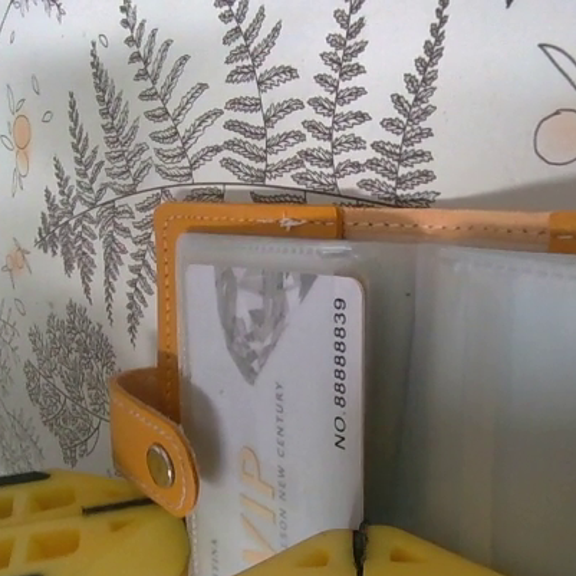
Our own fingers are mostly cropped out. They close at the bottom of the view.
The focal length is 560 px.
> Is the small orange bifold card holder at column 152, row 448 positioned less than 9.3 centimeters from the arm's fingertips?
Yes.
